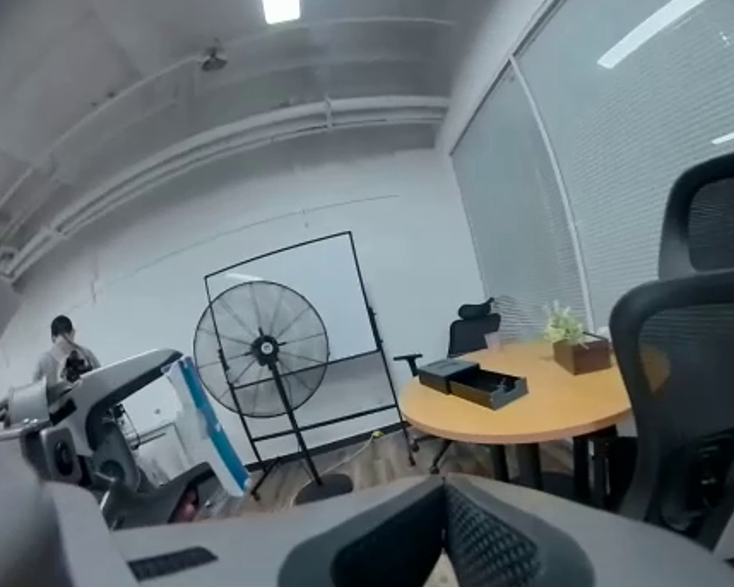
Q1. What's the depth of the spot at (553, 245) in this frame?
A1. 118.6 cm.

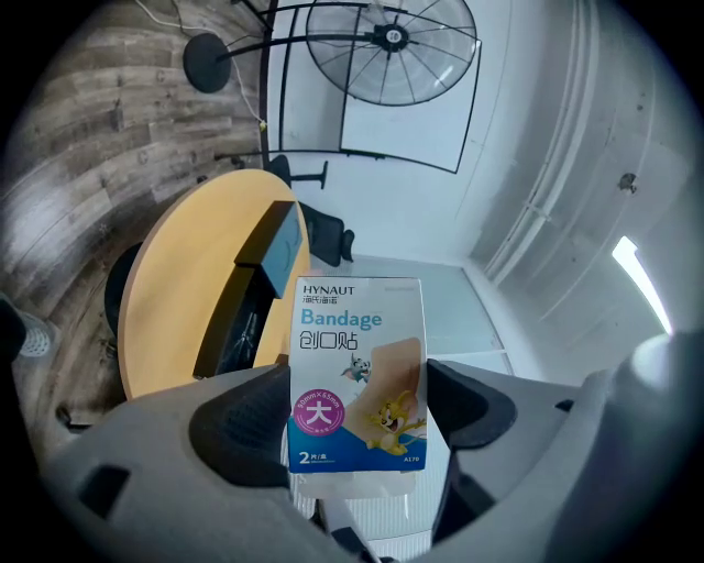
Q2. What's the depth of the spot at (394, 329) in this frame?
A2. 8.4 cm.

